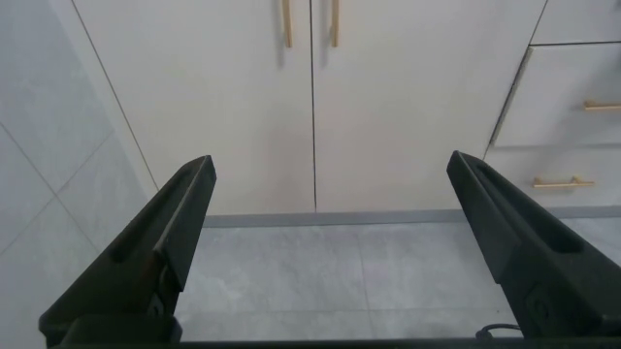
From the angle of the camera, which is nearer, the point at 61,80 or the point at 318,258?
the point at 61,80

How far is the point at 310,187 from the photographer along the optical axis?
0.806 meters

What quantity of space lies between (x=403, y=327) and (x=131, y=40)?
814 mm

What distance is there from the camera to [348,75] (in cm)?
60.2

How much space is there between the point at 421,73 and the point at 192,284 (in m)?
0.744

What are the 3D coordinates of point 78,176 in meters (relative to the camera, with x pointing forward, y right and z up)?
(0.561, -0.411, 0.003)

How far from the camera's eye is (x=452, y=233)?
0.934 meters

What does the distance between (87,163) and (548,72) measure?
35.41 inches

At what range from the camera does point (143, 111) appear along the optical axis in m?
0.641

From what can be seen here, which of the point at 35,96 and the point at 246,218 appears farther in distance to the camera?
the point at 246,218

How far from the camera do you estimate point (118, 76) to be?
1.931 ft

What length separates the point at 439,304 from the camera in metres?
0.773

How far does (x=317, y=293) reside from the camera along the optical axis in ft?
2.638

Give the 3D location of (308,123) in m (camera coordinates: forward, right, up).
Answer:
(0.672, -0.001, 0.117)

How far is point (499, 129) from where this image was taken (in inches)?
27.27

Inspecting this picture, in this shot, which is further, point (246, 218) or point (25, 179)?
point (246, 218)

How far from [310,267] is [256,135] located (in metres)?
0.396
